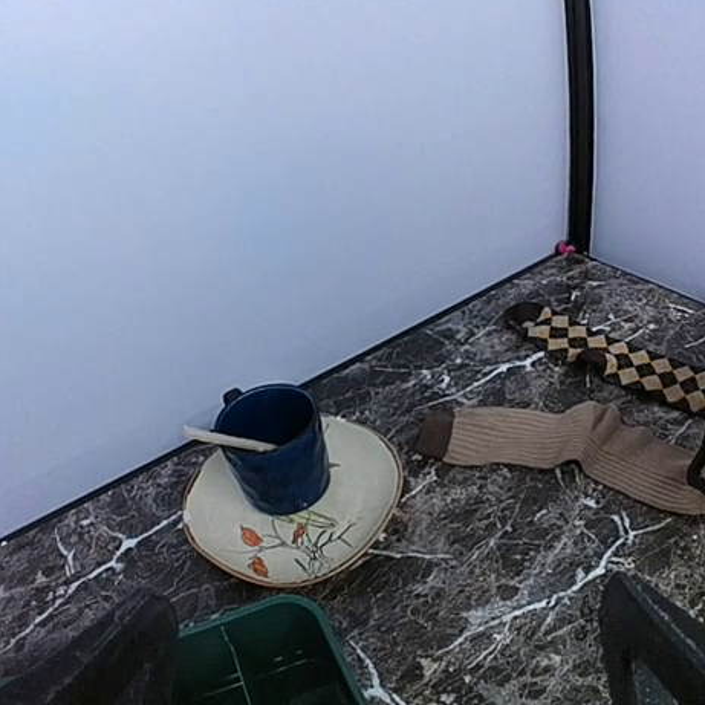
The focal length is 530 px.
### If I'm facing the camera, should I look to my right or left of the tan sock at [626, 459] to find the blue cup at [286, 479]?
Right.

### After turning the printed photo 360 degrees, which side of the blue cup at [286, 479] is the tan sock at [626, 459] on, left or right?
Right.

